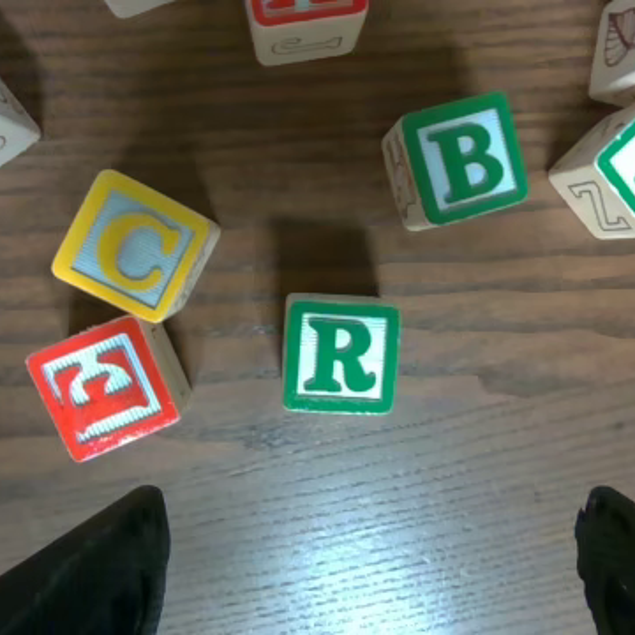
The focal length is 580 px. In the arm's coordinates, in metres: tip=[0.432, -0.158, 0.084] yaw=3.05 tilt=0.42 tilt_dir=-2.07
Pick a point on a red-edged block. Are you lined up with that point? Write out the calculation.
Red-edged block: pixel (112, 385)
Spot straight below the gripper: (317, 403)
Gap right in the picture ≈ -0.054 m
Gap up in the picture ≈ 0.013 m
Picture right, in the arm's axes = (cos(yaw), sin(yaw)) = (cos(3.05), sin(3.05)) = (-0.996, 0.091)
Picture up, in the arm's axes = (-sin(yaw), cos(yaw)) = (-0.091, -0.996)
Move = gap right × picture right + gap up × picture up = -0.054 × (-0.996, 0.091) + 0.013 × (-0.091, -0.996) = (0.053, -0.018) m
Target = tip + move = (0.432, -0.158) + (0.053, -0.018) = (0.485, -0.176) m
Distance to move = √(0.053² + (-0.018)²) = 0.056 m
Lined up (within 0.02 m)? 0.056 ≥ 0.02, so no
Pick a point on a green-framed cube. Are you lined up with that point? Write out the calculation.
Green-framed cube: pixel (343, 327)
Spot straight below the gripper: (317, 403)
Gap right in the picture ≈ 0.004 m
Gap up in the picture ≈ 0.027 m
Picture right, in the arm's axes = (cos(yaw), sin(yaw)) = (cos(3.05), sin(3.05)) = (-0.996, 0.091)
Picture up, in the arm's axes = (-sin(yaw), cos(yaw)) = (-0.091, -0.996)
Move = gap right × picture right + gap up × picture up = 0.004 × (-0.996, 0.091) + 0.027 × (-0.091, -0.996) = (-0.006, -0.027) m
Target = tip + move = (0.432, -0.158) + (-0.006, -0.027) = (0.426, -0.185) m
Distance to move = √((-0.006)² + (-0.027)²) = 0.028 m
Lined up (within 0.02 m)? 0.028 ≥ 0.02, so no
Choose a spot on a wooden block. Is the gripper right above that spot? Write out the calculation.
Wooden block: pixel (140, 244)
Spot straight below the gripper: (317, 403)
Gap right in the picture ≈ -0.047 m
Gap up in the picture ≈ 0.048 m
Picture right, in the arm's axes = (cos(yaw), sin(yaw)) = (cos(3.05), sin(3.05)) = (-0.996, 0.091)
Picture up, in the arm's axes = (-sin(yaw), cos(yaw)) = (-0.091, -0.996)
Move = gap right × picture right + gap up × picture up = -0.047 × (-0.996, 0.091) + 0.048 × (-0.091, -0.996) = (0.042, -0.052) m
Target = tip + move = (0.432, -0.158) + (0.042, -0.052) = (0.474, -0.210) m
Distance to move = √(0.042² + (-0.052)²) = 0.067 m
Lined up (within 0.02 m)? 0.067 ≥ 0.02, so no
